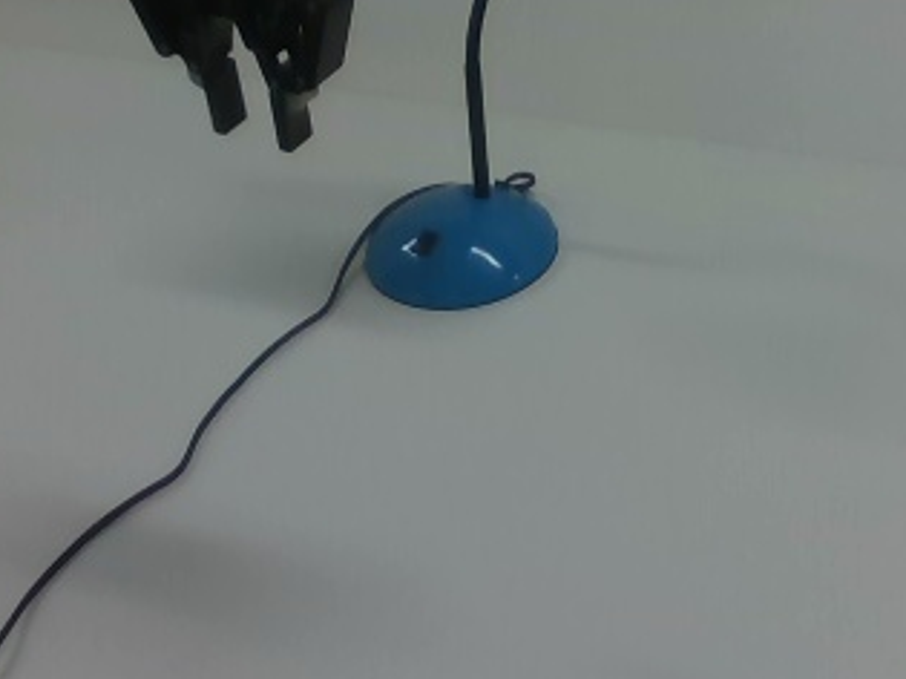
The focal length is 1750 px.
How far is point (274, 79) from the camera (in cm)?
87.9
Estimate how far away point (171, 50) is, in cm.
91.2
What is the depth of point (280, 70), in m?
0.874
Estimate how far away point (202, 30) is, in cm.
88.8
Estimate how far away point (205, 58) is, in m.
0.903
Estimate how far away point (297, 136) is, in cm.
90.2
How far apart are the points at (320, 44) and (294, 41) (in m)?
0.041
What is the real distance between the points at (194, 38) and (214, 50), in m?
0.025
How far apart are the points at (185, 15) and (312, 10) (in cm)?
8.3
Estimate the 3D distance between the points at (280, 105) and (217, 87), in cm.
4.6
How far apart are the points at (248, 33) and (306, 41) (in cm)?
3.3
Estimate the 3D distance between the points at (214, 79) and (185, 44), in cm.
2.3
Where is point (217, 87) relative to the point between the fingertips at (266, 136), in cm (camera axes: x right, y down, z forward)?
-2.4, -2.5, -1.0
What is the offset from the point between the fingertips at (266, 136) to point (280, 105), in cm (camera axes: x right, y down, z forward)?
1.2, -1.5, -3.7
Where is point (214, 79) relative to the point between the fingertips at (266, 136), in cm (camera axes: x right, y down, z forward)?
-2.5, -3.0, -1.4
